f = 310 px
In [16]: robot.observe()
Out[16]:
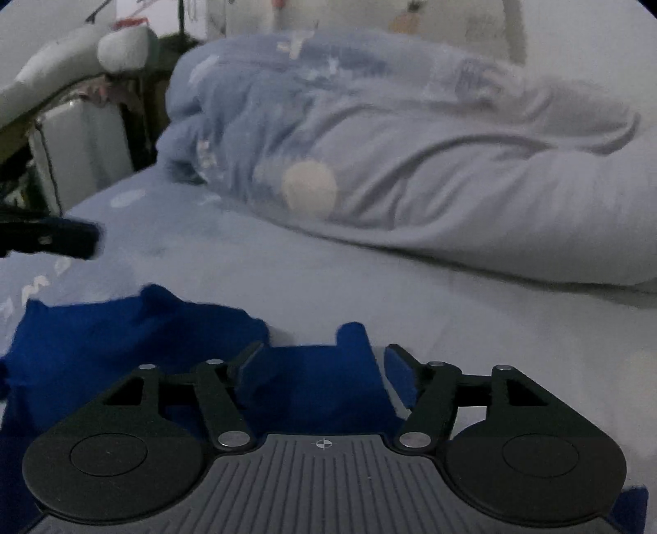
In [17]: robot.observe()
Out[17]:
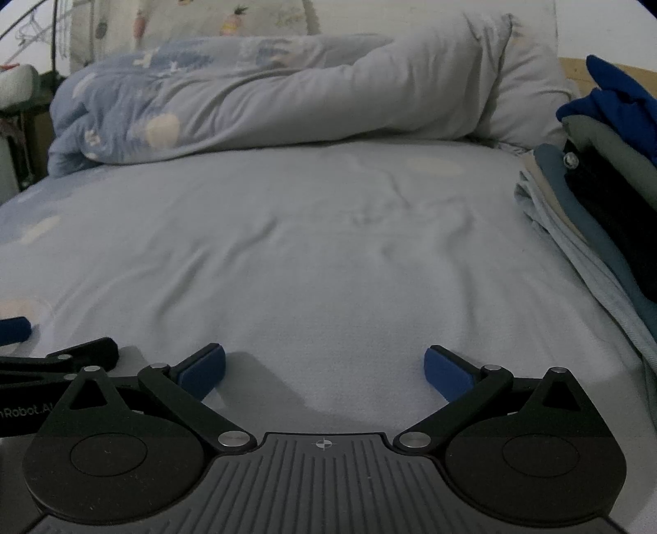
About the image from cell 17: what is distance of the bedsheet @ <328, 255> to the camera 22.1 centimeters
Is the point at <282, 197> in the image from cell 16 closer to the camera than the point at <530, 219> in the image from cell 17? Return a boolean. false
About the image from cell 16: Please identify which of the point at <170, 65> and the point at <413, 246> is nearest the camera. the point at <413, 246>
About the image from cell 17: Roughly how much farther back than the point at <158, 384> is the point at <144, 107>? 38.3 centimeters
